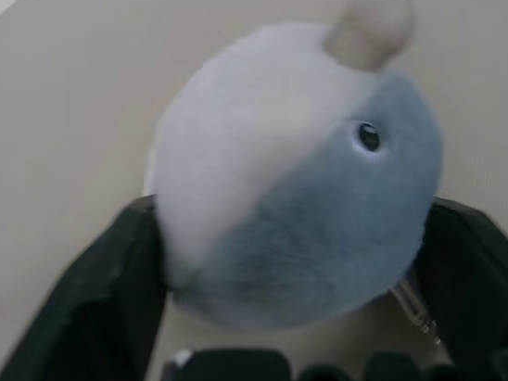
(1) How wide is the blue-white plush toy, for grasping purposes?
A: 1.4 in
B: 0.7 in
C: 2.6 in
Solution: C
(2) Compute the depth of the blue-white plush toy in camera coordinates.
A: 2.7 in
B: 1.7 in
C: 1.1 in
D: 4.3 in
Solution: A
